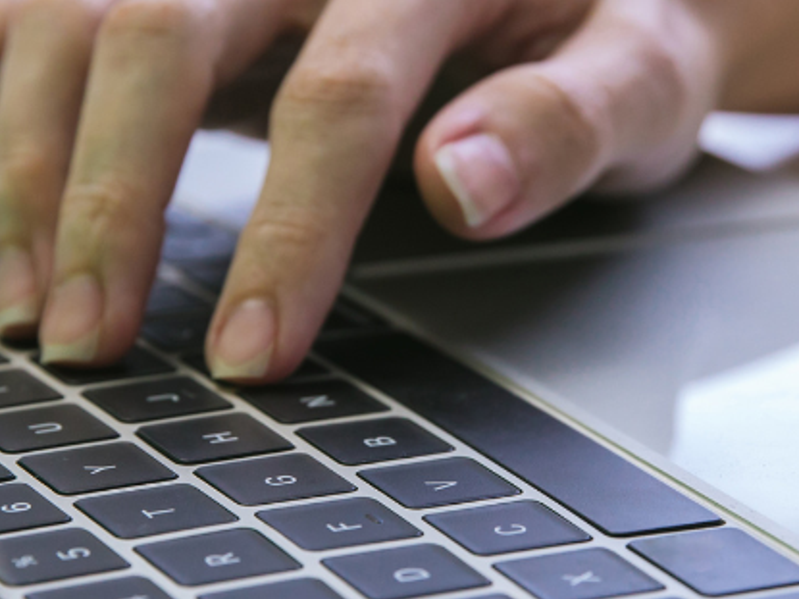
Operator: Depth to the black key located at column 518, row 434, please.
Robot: 40.9 centimeters
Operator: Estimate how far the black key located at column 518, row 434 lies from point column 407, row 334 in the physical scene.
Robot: 5.0 centimeters
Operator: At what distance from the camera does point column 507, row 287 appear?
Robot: 47.5 centimeters
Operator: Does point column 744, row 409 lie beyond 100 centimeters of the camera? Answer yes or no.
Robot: no
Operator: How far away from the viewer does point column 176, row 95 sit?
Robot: 47.2 centimeters
